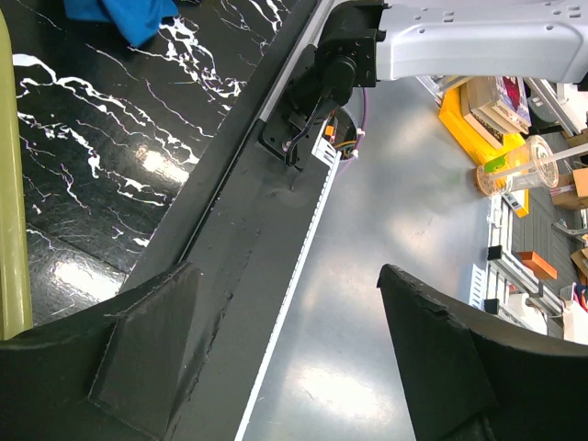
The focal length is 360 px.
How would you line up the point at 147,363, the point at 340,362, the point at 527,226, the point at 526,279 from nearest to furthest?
the point at 147,363
the point at 340,362
the point at 526,279
the point at 527,226

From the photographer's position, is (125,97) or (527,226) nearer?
(125,97)

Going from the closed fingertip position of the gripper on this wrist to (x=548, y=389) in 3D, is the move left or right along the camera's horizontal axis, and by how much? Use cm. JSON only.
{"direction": "right", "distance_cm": 4.1}

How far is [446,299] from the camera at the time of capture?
0.103m

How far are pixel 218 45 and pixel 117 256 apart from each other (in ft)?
0.939

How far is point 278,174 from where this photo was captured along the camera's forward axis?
442mm

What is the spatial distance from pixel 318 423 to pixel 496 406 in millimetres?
374

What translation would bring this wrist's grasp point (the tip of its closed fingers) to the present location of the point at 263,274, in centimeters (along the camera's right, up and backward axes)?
(-3.4, -3.6, -24.7)

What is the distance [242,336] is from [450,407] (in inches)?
11.85

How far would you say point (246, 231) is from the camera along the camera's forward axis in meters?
0.399

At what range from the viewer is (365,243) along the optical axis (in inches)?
19.77

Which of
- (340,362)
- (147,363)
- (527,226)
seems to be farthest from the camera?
(527,226)

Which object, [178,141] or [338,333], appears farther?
[338,333]

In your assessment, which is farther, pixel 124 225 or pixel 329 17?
pixel 329 17

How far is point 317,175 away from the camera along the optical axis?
0.477 meters

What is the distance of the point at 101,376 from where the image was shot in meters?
0.073

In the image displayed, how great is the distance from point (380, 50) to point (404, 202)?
27.6 centimetres

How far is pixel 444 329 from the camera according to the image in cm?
9.1

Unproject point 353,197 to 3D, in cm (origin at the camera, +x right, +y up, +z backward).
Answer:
(8.3, 3.8, -51.2)

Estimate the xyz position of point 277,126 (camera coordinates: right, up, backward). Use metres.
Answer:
(-0.023, 0.123, -0.450)

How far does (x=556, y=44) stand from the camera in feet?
1.017

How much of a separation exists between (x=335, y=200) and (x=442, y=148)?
0.319 metres

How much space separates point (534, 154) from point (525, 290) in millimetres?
266

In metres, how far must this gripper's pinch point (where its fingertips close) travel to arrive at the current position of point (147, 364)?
0.068

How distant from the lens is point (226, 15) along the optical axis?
1.509 ft

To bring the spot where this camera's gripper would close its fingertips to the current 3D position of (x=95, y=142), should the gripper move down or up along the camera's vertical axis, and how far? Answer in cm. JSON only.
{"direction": "up", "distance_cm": 9.5}

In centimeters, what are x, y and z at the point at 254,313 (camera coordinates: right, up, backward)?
(-4.3, -9.5, -38.0)
